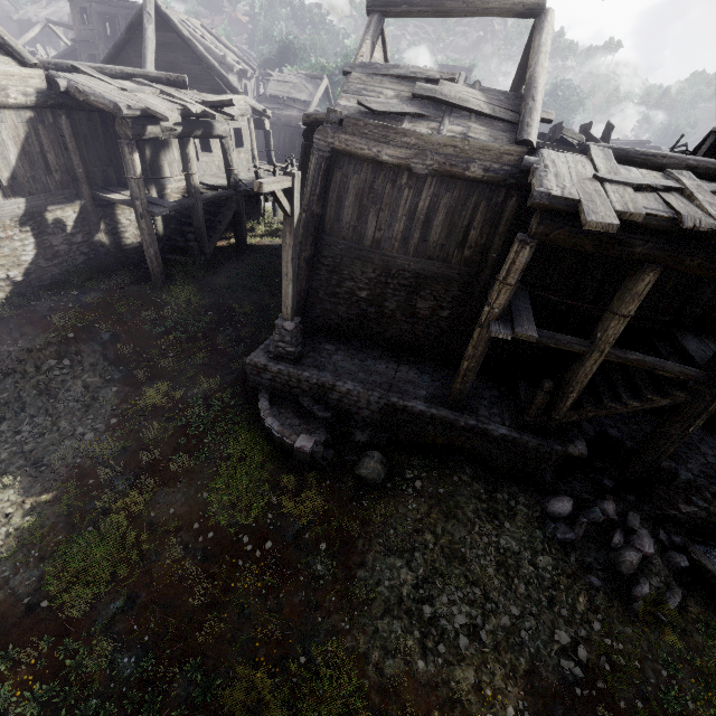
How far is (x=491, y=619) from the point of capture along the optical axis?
7.10 m

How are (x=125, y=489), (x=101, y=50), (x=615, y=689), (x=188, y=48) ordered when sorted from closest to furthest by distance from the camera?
(x=615, y=689) → (x=125, y=489) → (x=188, y=48) → (x=101, y=50)

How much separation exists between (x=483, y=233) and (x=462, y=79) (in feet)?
13.4

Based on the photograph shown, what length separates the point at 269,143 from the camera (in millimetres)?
19891

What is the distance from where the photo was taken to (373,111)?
28.1ft

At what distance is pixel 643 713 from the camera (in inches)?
243

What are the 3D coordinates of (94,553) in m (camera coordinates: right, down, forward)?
(-4.96, 3.67, 6.74)

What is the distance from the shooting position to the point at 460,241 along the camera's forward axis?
9.33m

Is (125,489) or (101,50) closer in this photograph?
(125,489)

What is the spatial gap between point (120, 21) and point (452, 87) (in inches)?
1343

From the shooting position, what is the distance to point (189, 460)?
348 inches

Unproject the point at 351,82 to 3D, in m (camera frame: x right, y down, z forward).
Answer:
(-0.16, -7.13, 9.25)

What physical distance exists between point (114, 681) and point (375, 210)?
10777 millimetres

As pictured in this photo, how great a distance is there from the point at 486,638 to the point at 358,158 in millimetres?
10788

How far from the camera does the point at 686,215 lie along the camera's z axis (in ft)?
19.1

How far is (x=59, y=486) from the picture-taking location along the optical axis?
8.01 m

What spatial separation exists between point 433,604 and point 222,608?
4.11 metres

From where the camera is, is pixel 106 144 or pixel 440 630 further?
pixel 106 144

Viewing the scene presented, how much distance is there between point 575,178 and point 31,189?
13.7 metres

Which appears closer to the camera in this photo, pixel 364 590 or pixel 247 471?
pixel 364 590

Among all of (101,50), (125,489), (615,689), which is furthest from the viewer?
(101,50)

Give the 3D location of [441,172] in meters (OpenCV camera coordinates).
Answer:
(2.00, -4.44, 8.58)

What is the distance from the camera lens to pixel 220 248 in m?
15.9
